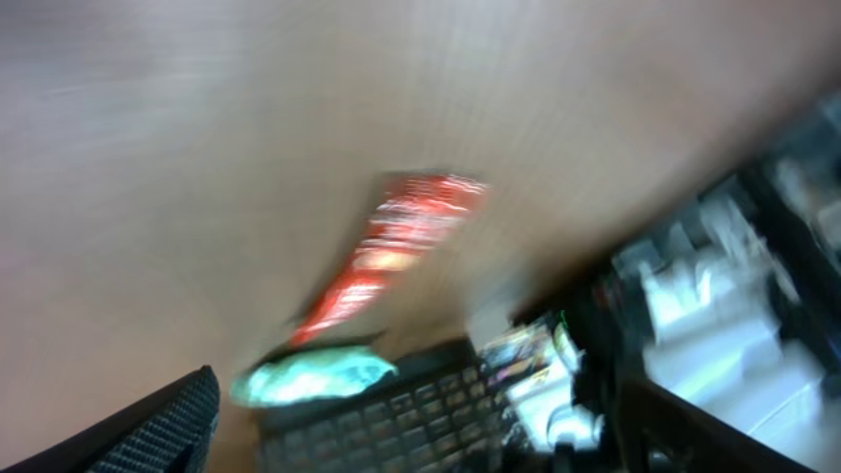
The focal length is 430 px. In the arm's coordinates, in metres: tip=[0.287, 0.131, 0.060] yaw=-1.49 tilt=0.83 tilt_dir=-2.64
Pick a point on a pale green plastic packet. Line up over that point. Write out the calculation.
Pale green plastic packet: pixel (325, 373)
Spot straight below the gripper: (314, 141)
Offset right in the image ≈ -0.054 m (measured parallel to the ground, though from here the point appears right of the landing spot)
Offset up in the image ≈ -0.241 m
Image right, in the arm's axes = (cos(yaw), sin(yaw)) = (cos(-1.49), sin(-1.49)) = (0.081, -0.997)
Image up, in the arm's axes = (-sin(yaw), cos(yaw)) = (0.997, 0.081)
Move = offset right × image right + offset up × image up = -0.054 × (0.081, -0.997) + (-0.241) × (0.997, 0.081) = (-0.245, 0.034) m
Target = tip + move = (0.287, 0.131) + (-0.245, 0.034) = (0.042, 0.165) m
Distance to move = √((-0.245)² + 0.034²) = 0.247 m
Lined up before the move (within 0.02 m)? 0.247 ≥ 0.02, so no
